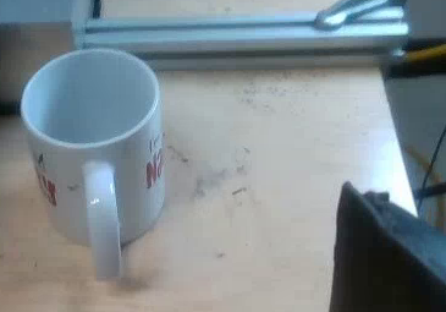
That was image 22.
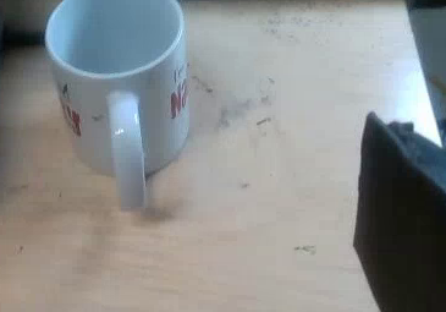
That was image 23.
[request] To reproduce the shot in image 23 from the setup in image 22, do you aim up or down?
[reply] Down.
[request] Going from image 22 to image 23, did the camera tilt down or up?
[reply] Down.
